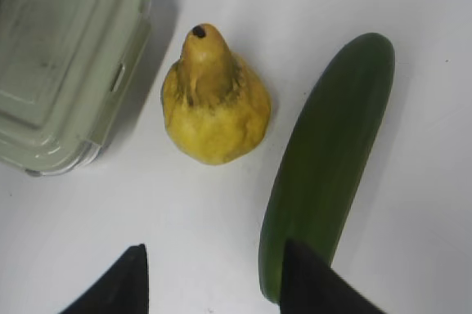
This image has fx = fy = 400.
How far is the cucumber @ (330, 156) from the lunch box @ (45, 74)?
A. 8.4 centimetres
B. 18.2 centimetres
B. 18.2 centimetres
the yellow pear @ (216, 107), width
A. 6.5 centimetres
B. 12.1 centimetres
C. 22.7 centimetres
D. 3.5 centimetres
A. 6.5 centimetres
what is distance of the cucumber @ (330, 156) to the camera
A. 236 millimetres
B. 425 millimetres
A. 236 millimetres
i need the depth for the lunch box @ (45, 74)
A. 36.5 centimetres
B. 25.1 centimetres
B. 25.1 centimetres
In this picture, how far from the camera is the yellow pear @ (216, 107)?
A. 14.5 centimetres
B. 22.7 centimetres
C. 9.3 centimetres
B. 22.7 centimetres
